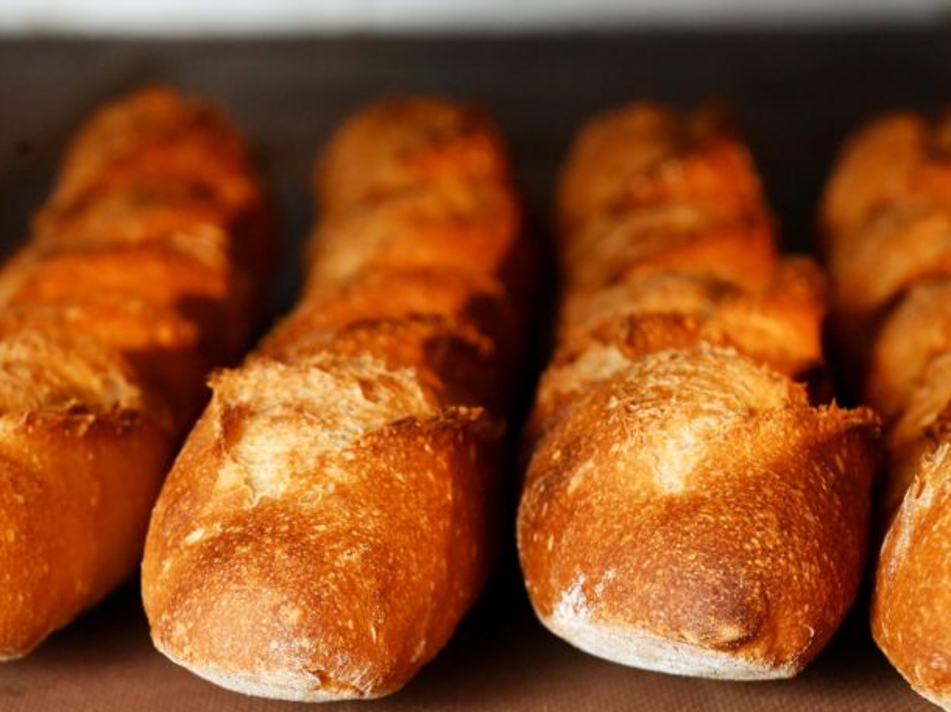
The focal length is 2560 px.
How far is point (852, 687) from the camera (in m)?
0.65
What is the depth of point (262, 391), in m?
0.67
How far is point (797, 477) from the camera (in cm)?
63.9
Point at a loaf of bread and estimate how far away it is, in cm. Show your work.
Pixel: (357, 430)
Edge pixels: (261, 694), (470, 111)
Apparent size = sqrt((470 - 261)**2 + (694 - 111)**2) = 619 px
Actual size ~ 16.0 cm
Distance from the camera = focal length * actual size / apparent size = 2560 * 16.0 / 619 = 66.2 cm
